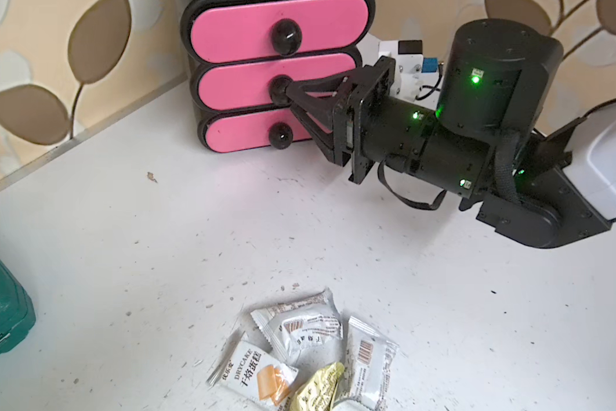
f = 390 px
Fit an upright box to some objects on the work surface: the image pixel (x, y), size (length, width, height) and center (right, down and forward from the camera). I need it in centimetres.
1. white snack packet: [289, 328]; [8.3, 5.4, 2.6]; [-0.6, 11.2, 36.9] cm

